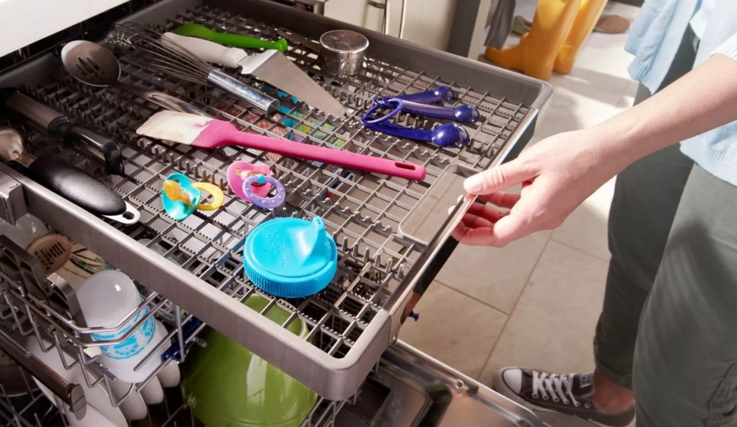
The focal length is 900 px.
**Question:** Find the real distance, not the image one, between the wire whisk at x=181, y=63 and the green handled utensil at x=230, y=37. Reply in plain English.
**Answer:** It comes to 2.9 inches.

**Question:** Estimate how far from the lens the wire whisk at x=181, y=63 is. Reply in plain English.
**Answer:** That's 36.8 inches.

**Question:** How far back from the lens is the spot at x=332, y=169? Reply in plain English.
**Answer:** 33.8 inches or so.

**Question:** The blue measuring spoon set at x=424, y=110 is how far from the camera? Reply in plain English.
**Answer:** The blue measuring spoon set at x=424, y=110 sits about 36.0 inches away.

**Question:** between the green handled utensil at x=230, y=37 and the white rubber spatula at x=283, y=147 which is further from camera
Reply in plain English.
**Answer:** It's the green handled utensil.

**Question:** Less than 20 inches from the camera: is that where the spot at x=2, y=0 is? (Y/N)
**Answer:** N

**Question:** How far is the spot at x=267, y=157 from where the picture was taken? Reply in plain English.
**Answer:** It's about 34.1 inches away.

